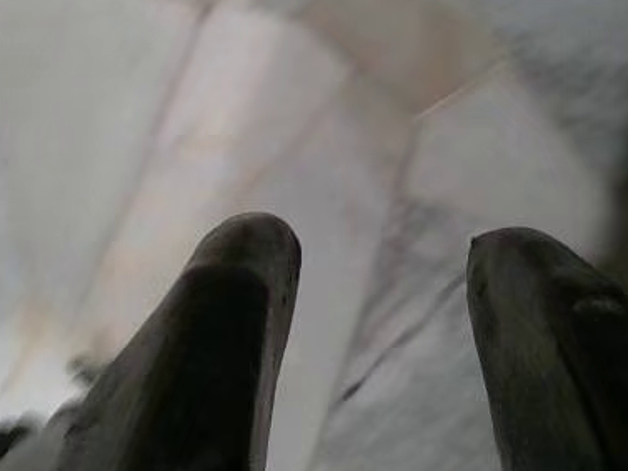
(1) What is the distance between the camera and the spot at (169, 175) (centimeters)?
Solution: 65.0 centimeters or so.
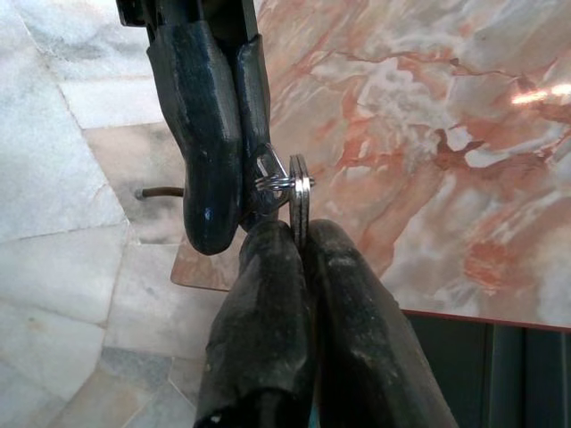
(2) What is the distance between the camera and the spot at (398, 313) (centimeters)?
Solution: 6.3 centimeters or so.
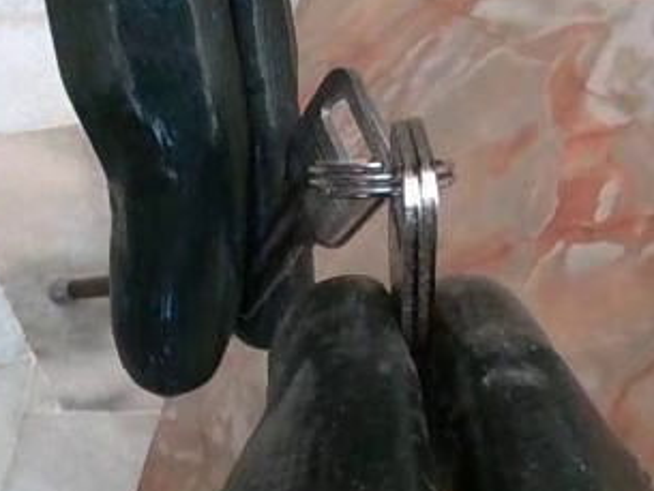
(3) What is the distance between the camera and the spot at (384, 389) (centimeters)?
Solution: 6.8 centimeters or so.
